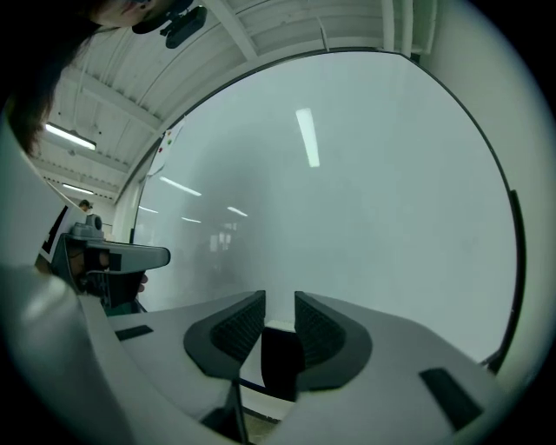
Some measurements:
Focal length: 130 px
the depth at the spot at column 157, row 195?
35.5 cm
From this vantage point, how far off is the spot at column 241, row 166?
22.4 cm
How far from the camera would you say the spot at column 234, row 140 is?
25.0 cm
What's the range from the camera to the spot at column 249, row 142?
23.0 cm
Compute the depth of the spot at column 281, row 137 in camera coordinates.
20.6 cm
